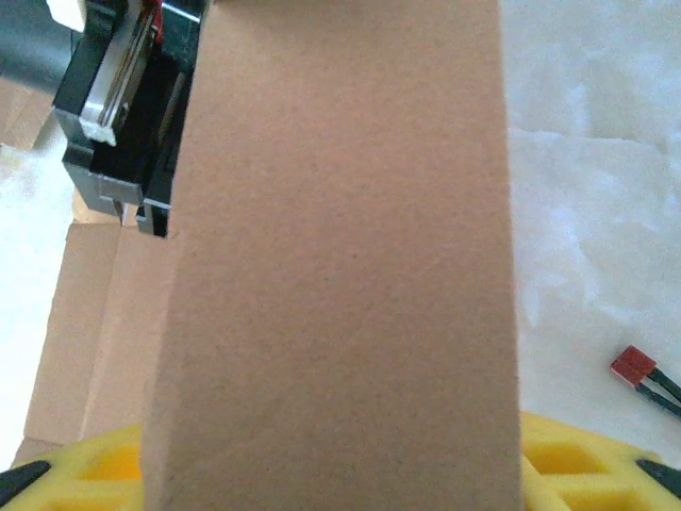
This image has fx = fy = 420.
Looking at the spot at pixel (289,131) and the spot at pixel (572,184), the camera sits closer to the spot at pixel (289,131).
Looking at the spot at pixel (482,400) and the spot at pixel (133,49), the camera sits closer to the spot at pixel (482,400).
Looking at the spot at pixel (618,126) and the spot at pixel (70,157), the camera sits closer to the spot at pixel (70,157).
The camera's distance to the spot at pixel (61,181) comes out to 315 mm.
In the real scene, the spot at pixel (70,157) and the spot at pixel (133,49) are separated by 29 mm, point to point.
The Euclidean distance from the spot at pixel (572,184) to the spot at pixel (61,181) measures 344 mm.
